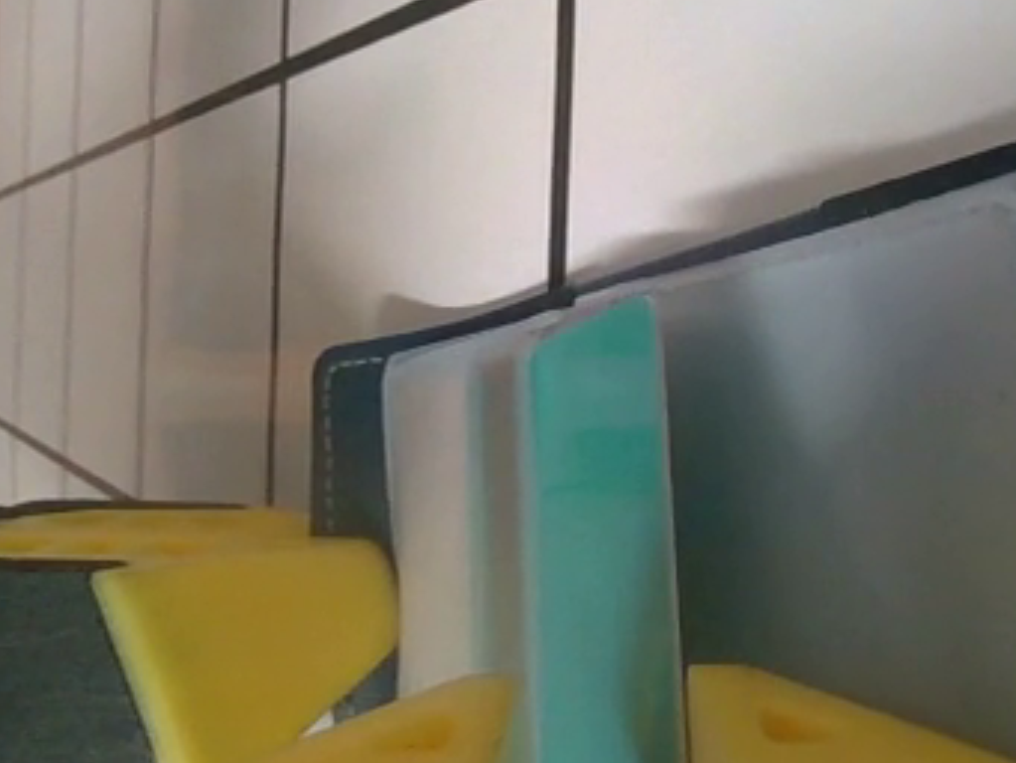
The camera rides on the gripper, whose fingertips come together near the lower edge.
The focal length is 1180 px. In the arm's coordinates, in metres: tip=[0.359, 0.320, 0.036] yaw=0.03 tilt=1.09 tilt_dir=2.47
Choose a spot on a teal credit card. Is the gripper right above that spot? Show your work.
Teal credit card: pixel (600, 740)
Spot straight below the gripper: (609, 733)
Error right in the image ~ 0.001 m
Error up in the image ~ 0.000 m
Image right, in the arm's axes = (cos(yaw), sin(yaw)) = (cos(0.03), sin(0.03)) = (1.000, 0.030)
Image up, in the arm's axes = (-sin(yaw), cos(yaw)) = (-0.030, 1.000)
Move = error right * image right + error up * image up = 0.001 * (1.000, 0.030) + 0.000 * (-0.030, 1.000) = (0.001, 0.000) m
Target = tip + move = (0.359, 0.320) + (0.001, 0.000) = (0.360, 0.320) m
Length of the move = sqrt(0.001**2 + 0.000**2) = 0.001 m
Lined up (within 0.02 m)? 0.001 < 0.02, so yes
